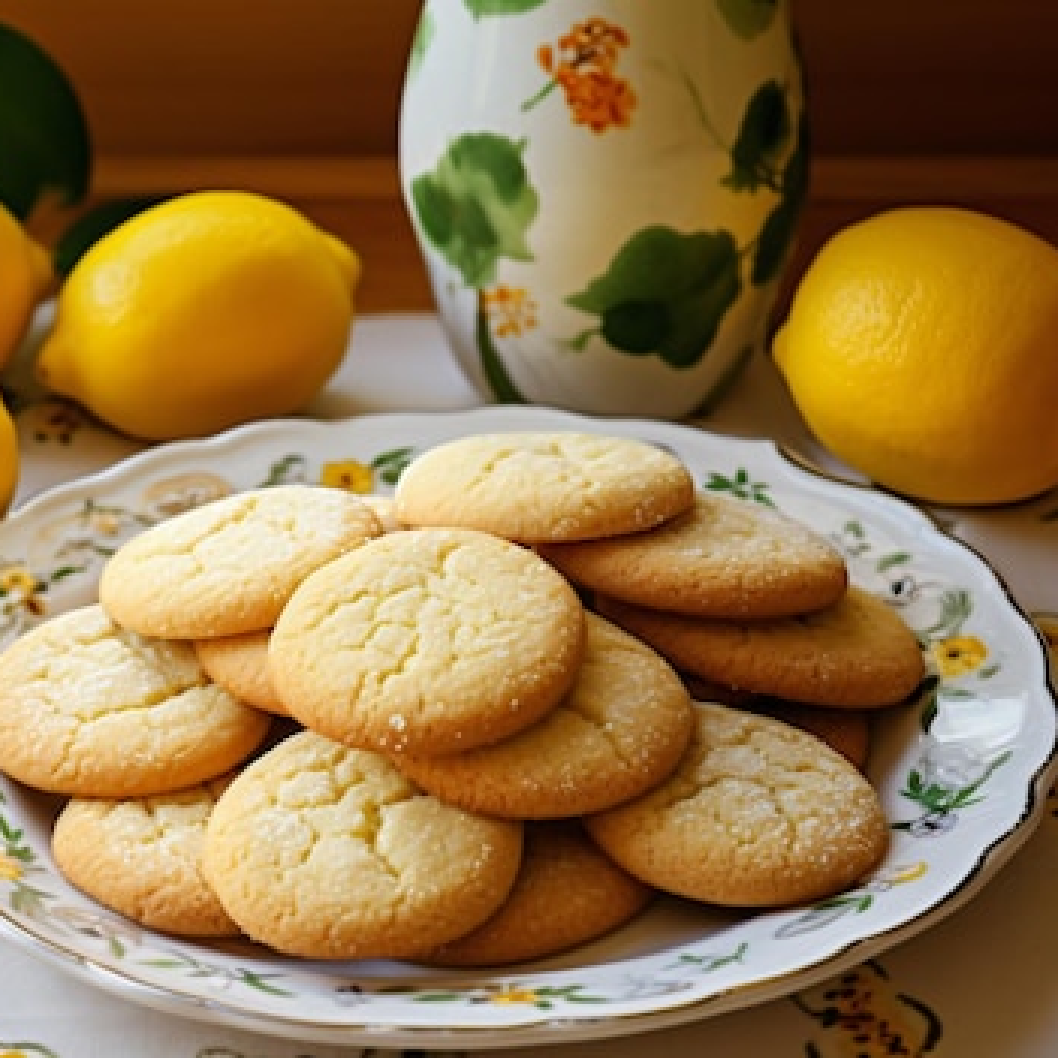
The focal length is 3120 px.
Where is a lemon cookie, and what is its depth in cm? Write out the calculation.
Location: (351, 857)
Edges: (209, 830), (513, 884)
Apparent size = √((513 − 209)² + (884 − 830)²) = 309 px
Physical size ≈ 6.0 cm
Distance = focal length × physical size / apparent size = 3120 × 6.0 / 309 = 60.6 cm
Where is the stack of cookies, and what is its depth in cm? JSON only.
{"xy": [462, 712], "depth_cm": 60.6}
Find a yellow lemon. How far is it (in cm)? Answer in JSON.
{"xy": [954, 357], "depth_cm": 73.4}
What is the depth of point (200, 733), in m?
0.638
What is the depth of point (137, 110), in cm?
95.8
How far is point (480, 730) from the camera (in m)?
0.606
